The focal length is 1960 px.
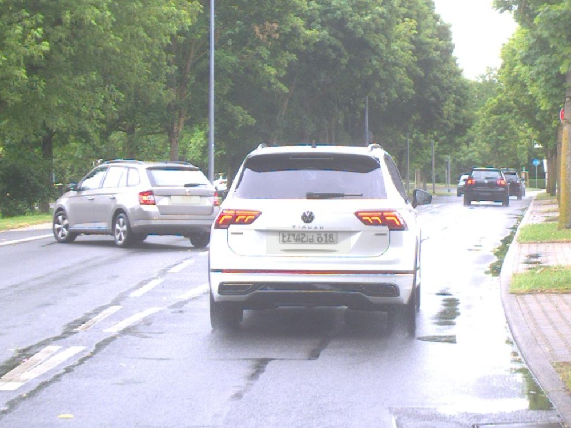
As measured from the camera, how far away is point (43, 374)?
13378 mm

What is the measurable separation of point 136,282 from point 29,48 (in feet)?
88.5

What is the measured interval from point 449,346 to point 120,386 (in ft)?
13.1

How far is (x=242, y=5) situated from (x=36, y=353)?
167 feet

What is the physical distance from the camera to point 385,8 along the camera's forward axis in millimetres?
72478

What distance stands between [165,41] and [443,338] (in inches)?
1761

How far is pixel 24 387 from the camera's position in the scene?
1261 centimetres

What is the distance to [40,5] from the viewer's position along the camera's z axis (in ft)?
163

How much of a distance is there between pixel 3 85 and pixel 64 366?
1485 inches

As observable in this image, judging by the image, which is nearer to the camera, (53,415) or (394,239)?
(53,415)

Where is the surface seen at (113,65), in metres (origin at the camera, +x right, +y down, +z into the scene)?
(-4.91, -4.23, 55.84)

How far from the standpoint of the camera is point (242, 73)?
68406 mm

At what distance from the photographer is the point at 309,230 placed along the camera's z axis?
16046 millimetres

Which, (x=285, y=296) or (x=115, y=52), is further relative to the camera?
(x=115, y=52)

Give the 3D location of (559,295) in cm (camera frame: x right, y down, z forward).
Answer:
(297, 87, 2124)

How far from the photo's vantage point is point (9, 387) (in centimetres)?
1268

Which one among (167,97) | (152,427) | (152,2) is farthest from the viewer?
(167,97)

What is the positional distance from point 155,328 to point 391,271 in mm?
2147

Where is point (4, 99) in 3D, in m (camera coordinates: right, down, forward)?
(-7.83, -3.18, 54.36)

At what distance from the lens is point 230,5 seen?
6514 centimetres

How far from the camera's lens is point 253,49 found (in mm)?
64617

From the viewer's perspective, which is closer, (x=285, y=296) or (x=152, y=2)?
(x=285, y=296)

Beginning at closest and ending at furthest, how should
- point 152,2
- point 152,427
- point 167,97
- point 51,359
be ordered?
1. point 152,427
2. point 51,359
3. point 152,2
4. point 167,97
